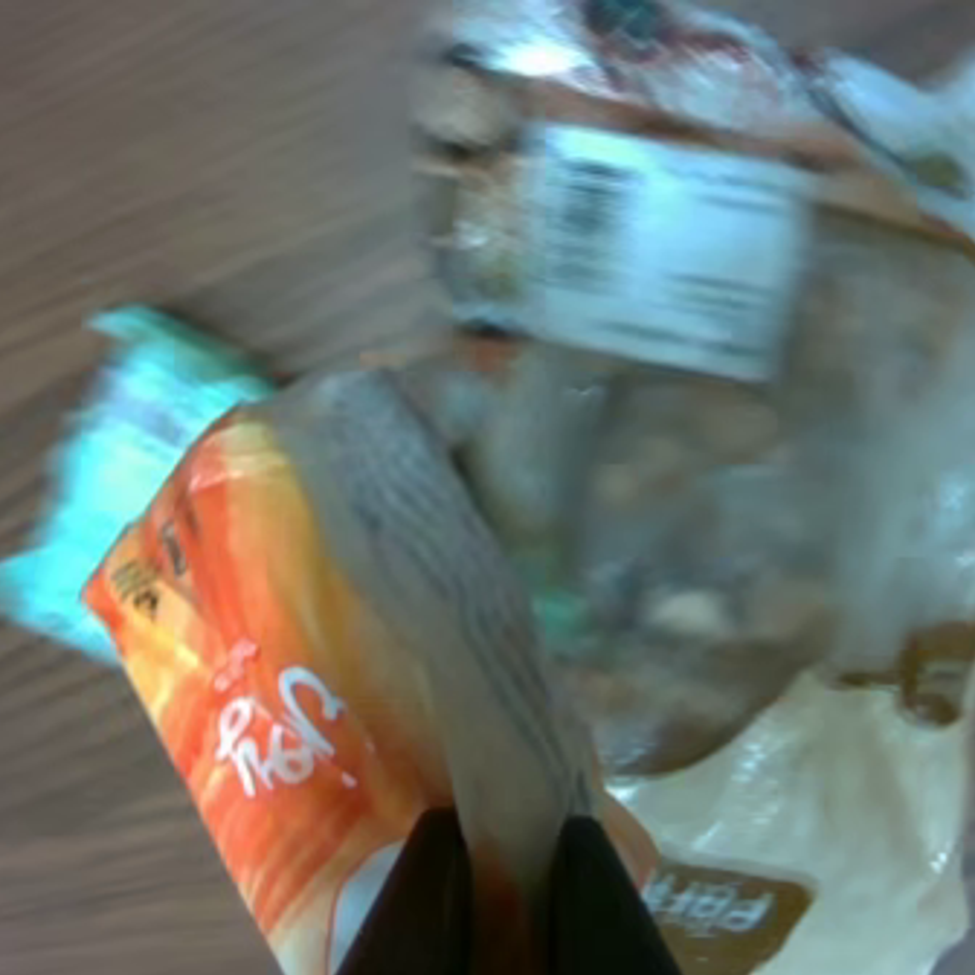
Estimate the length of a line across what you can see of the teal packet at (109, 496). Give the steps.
Physical size ≈ 8.3 cm
Edges: (40, 634), (194, 328)
Apparent size = √((194 - 40)² + (634 - 328)²) = 343 px
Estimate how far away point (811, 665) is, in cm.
19.5
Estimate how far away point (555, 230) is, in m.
0.179
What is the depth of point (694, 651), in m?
0.198
